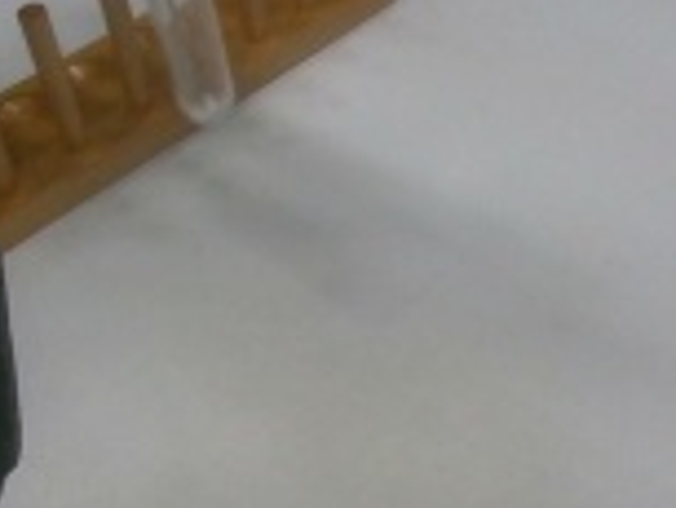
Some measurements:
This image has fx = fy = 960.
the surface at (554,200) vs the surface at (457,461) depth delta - 7.1 cm
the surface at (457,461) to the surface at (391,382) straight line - 3.4 cm
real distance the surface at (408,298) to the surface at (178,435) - 8.3 cm
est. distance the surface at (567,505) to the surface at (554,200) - 12.0 cm
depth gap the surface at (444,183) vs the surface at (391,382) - 6.1 cm
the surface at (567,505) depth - 25.0 cm
